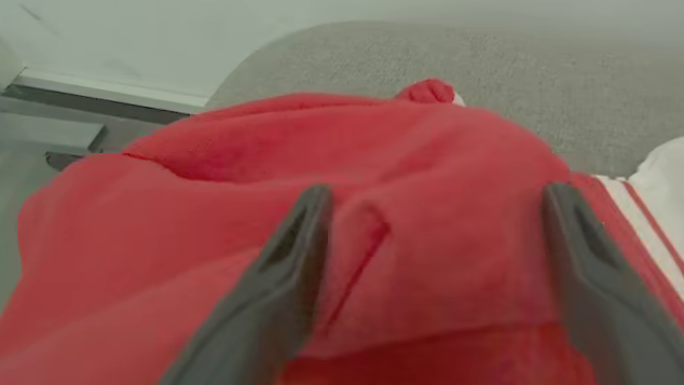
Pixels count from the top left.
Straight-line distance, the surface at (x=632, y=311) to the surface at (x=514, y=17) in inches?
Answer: About 16.4 in.
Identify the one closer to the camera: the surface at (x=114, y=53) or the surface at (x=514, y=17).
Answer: The surface at (x=514, y=17).
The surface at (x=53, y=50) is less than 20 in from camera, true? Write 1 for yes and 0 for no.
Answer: 0
